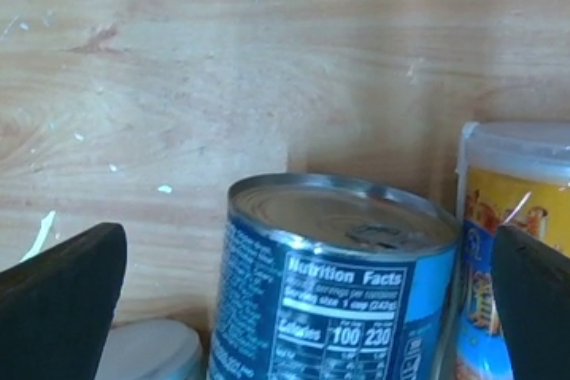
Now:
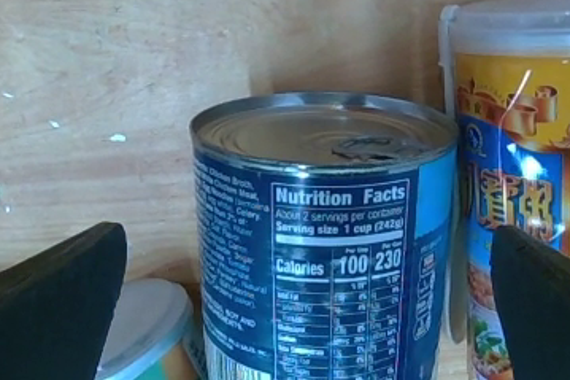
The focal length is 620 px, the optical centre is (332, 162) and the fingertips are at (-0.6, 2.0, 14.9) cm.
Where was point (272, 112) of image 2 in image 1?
[302, 189]
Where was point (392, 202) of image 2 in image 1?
[389, 287]
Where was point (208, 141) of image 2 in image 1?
[240, 207]
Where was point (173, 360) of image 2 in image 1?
out of view
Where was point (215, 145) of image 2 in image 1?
[246, 211]
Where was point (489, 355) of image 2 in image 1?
out of view
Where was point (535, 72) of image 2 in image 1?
[534, 193]
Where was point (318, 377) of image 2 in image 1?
out of view
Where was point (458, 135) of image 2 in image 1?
[460, 237]
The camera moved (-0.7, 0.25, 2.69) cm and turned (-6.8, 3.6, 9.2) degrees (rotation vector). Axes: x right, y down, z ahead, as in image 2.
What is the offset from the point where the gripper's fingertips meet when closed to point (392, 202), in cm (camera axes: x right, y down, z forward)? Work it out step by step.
Match in image 1: (389, 287)
Lens distortion: small
With the camera's turn undone = (389, 287) rotated by (6.8, -3.6, -9.2) degrees = (362, 204)
Disparity in x = 362 − 392 = -30 px
Pixels from centre = 362 − 332 = 30 px
Depth = (focal length × move right − pixels from centre × move ahead) / disparity = (620 × (-0.7) − 30 × 2.69) / (-30) = (-434 − 80.7) / (-30) = -514.7 / (-30) = 17.2 cm
Right of the camera = (x − centre x) × depth / focal length = (392 − 332) × 17.2 / 620 = 1.7 cm
Down from the camera = (y − centre y) × depth / focal length = (202 − 162) × 17.2 / 620 = 1.1 cm
Offset = (right, down, depth) − fingertips = (1.7, 1.1, 17.2) − (-0.6, 2.0, 14.9) = (2.3, -0.9, 2.3) cm
Is that point where the fingertips would close? no
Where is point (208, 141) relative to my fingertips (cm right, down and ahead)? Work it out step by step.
Match in image 1: (240, 207)
Lens distortion: small
With the camera's turn undone = (240, 207) rotated by (6.8, -3.6, -9.2) degrees = (203, 151)
Disparity in y = 151 − 141 = 10 px
Pixels from centre = 151 − 162 = -11 px
Depth = (focal length × move down − pixels from centre × move ahead) / disparity = (620 × 0.25 − (-11) × 2.69) / 10 = (155 − (-29.59)) / 10 = 184.59 / 10 = 18.5 cm
Right of the camera = (x − centre x) × depth / focal length = (208 − 332) × 18.5 / 620 = -3.7 cm
Down from the camera = (y − centre y) × depth / focal length = (141 − 162) × 18.5 / 620 = -0.6 cm
Offset = (right, down, depth) − fingertips = (-3.7, -0.6, 18.5) − (-0.6, 2.0, 14.9) = (-3.1, -2.6, 3.6) cm
Is that point where the fingertips would close? no
